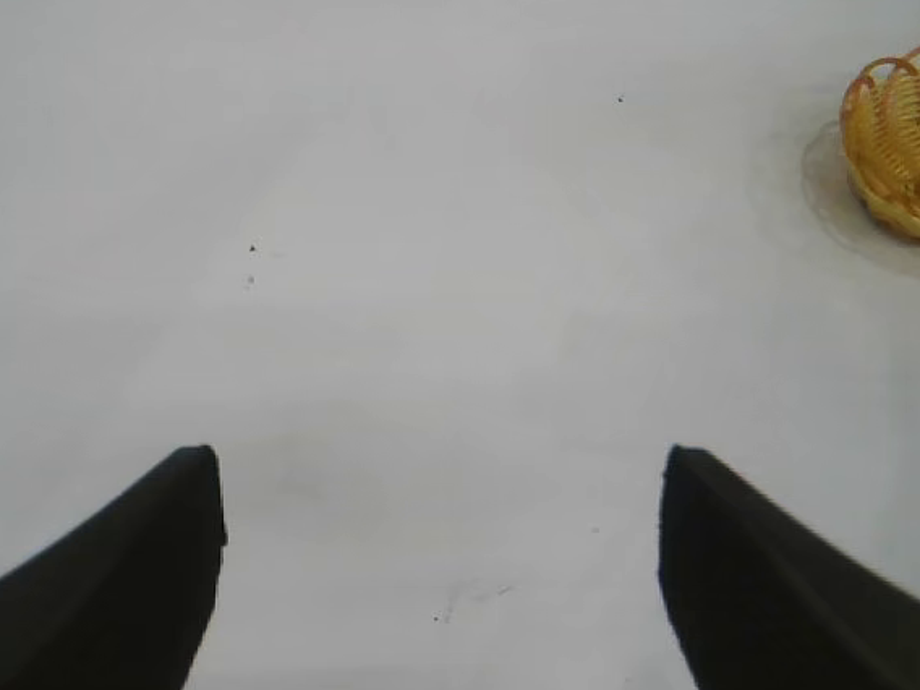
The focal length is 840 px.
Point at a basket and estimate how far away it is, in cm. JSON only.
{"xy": [896, 102], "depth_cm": 41.5}
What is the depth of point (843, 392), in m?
0.38
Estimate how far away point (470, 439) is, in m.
0.37
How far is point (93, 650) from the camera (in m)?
0.08
